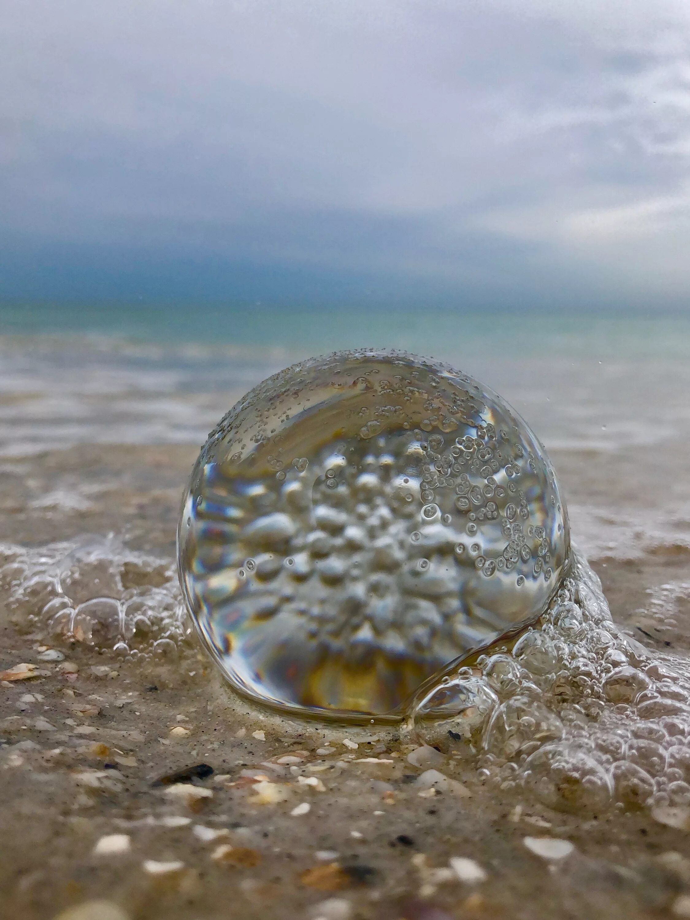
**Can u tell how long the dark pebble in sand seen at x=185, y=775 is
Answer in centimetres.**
1.2

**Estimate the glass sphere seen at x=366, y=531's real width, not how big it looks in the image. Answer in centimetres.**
8.0

